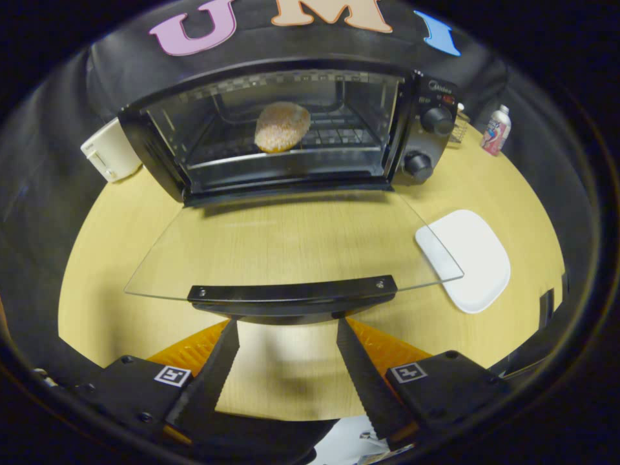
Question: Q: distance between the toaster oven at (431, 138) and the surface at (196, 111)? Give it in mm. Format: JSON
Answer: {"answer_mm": 300}

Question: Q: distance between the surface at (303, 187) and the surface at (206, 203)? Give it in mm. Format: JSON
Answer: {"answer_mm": 118}

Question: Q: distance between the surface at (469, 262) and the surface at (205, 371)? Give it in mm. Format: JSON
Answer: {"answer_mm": 302}

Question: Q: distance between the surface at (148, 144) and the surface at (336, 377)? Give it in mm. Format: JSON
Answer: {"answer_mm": 327}

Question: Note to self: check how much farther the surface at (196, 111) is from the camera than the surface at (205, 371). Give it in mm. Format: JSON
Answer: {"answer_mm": 149}

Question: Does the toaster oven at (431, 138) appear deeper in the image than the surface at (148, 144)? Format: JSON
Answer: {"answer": true}

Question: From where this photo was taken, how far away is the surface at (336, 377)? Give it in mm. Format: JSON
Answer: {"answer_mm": 157}

